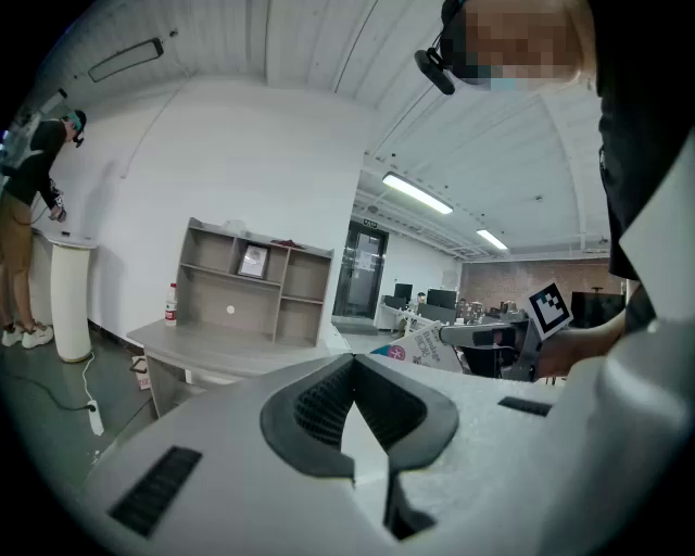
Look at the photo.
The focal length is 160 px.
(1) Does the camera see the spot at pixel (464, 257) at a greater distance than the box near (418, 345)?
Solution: yep
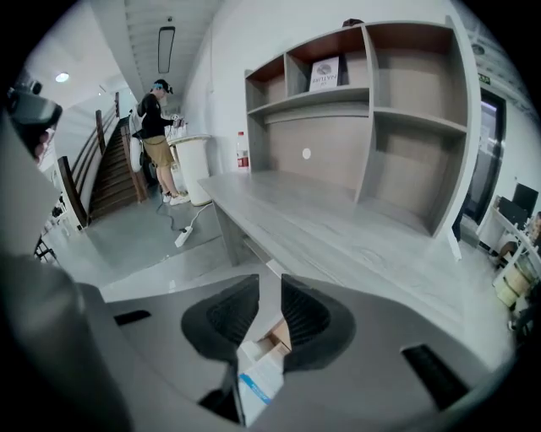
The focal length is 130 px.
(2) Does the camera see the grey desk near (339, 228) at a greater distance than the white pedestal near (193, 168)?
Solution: nope
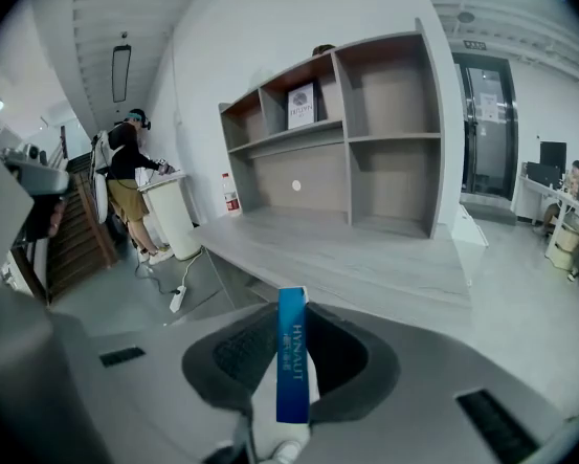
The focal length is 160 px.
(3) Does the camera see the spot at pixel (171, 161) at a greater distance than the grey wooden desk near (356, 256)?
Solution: yep
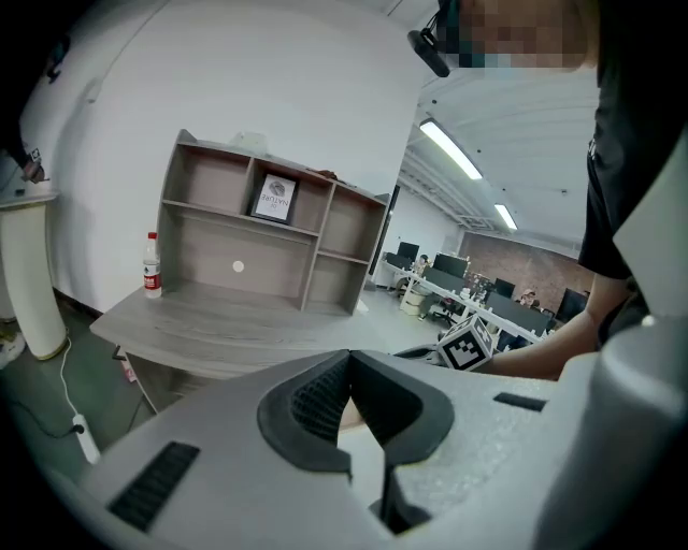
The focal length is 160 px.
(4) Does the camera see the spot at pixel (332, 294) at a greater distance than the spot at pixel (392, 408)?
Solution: yep
